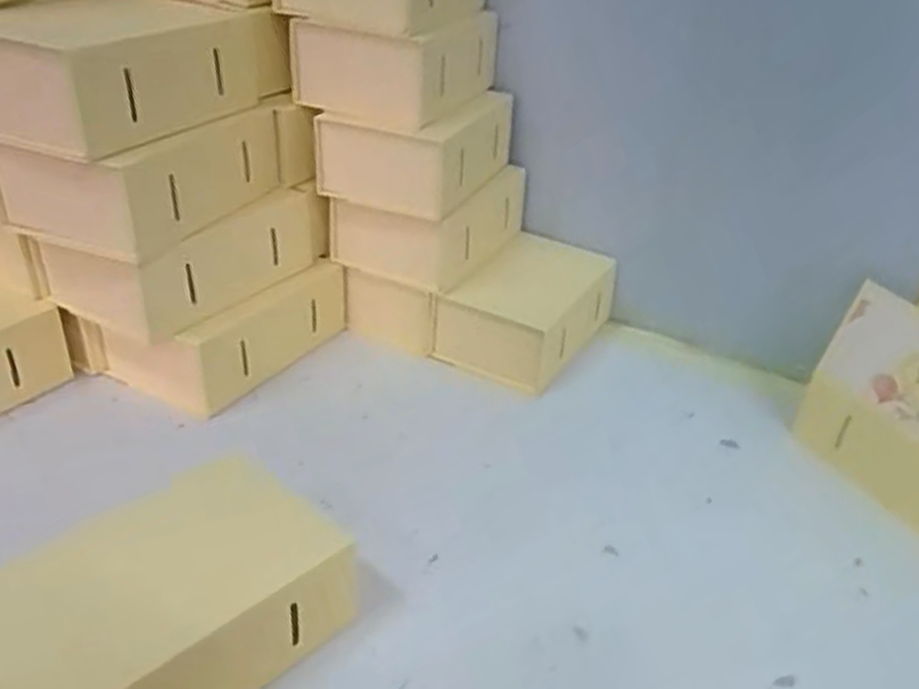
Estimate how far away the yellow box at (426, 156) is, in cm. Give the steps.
Opposite edges: (316, 178), (509, 150)
Physical span ≈ 15.9 cm
Span in pixels = sqrt((509 - 316)^2 + (178 - 150)^2) = 195 px
Focal length ≈ 800 px
Depth = focal length * physical span / span in pixels = 800 * 15.9 / 195 = 65.2 cm
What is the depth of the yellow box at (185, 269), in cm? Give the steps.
Opposite edges: (48, 295), (326, 237)
Physical span ≈ 20.6 cm
Span in pixels = sqrt((326 - 48)^2 + (295 - 237)^2) = 284 px
Depth = focal length * physical span / span in pixels = 800 * 20.6 / 284 = 58.0 cm
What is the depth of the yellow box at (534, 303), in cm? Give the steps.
Opposite edges: (442, 294), (584, 346)
Physical span ≈ 13.0 cm
Span in pixels = sqrt((584 - 442)^2 + (346 - 294)^2) = 151 px
Depth = focal length * physical span / span in pixels = 800 * 13.0 / 151 = 68.9 cm
